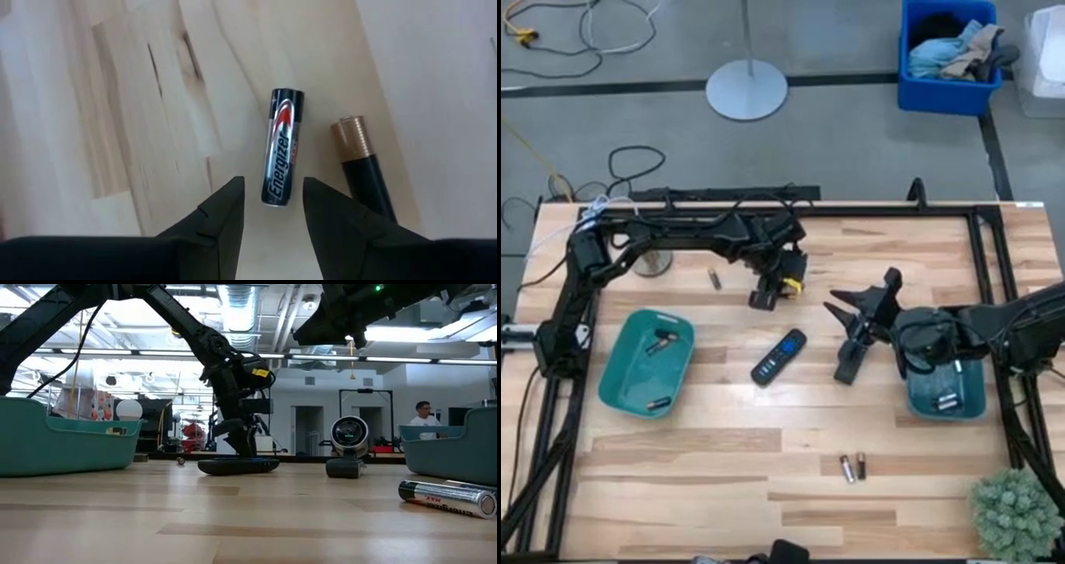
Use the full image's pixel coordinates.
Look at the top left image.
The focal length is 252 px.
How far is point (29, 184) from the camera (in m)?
0.143
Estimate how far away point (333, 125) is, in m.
0.106
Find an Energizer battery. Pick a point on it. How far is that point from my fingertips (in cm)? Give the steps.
Where the fingertips would meet: at (274, 186), depth ≈ 11.0 cm
Energizer battery: at (281, 147), depth ≈ 10.4 cm
Forward = object depth - fingertip depth = 10.4 - 11.0 = -0.6 cm
Right of the fingertips ≈ 0.3 cm
Down from the fingertips ≈ -1.7 cm
Straight-line distance = √(forward² + right² + down²) = √((-0.6)² + 0.3² + (-1.7)²) = 1.8 cm
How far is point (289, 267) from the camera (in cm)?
11.6
